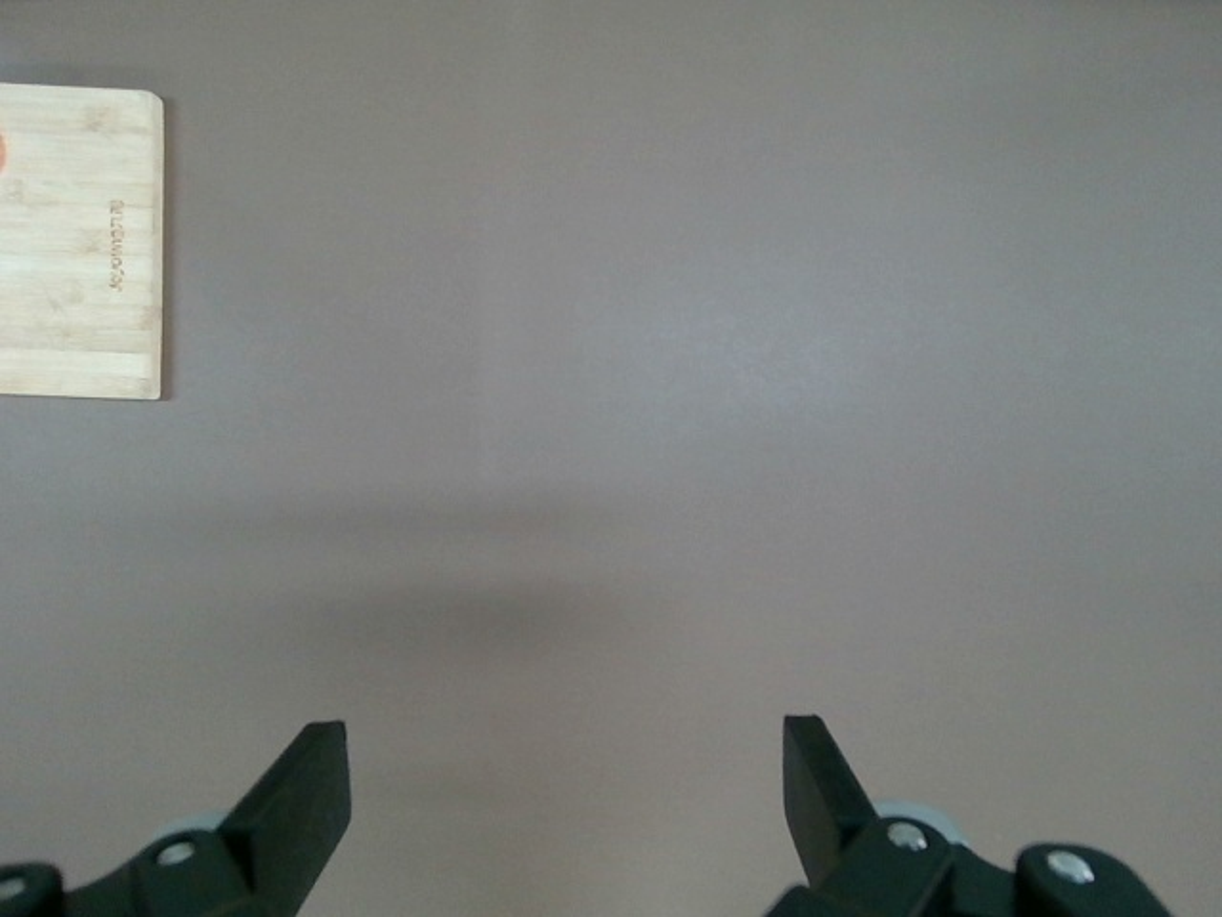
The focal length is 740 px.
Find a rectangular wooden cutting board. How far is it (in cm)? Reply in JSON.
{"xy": [83, 151], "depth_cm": 57.4}
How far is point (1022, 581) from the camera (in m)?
0.595
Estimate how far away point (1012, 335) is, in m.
0.584
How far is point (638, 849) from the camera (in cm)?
61.3
